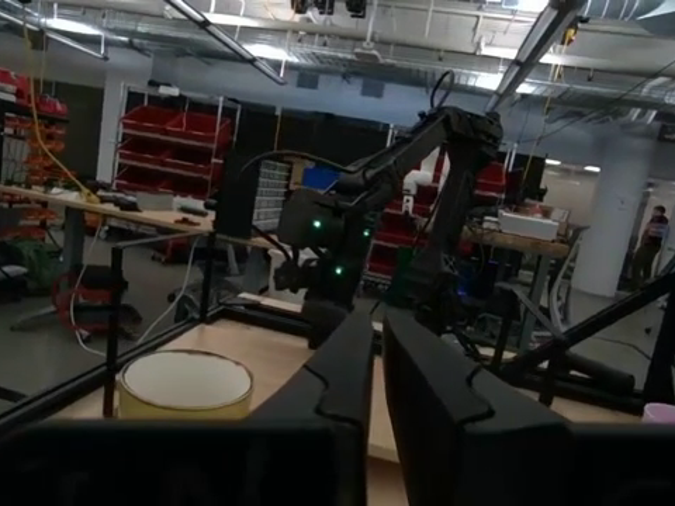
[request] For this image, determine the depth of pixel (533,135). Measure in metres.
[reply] 4.83 m
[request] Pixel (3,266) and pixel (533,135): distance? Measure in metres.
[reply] 4.89 m
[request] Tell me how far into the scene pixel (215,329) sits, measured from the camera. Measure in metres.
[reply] 0.75 m
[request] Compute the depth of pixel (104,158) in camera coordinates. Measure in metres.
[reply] 4.86 m
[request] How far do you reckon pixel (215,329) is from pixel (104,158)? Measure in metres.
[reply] 4.84 m
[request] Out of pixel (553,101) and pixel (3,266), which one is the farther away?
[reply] Pixel (553,101)
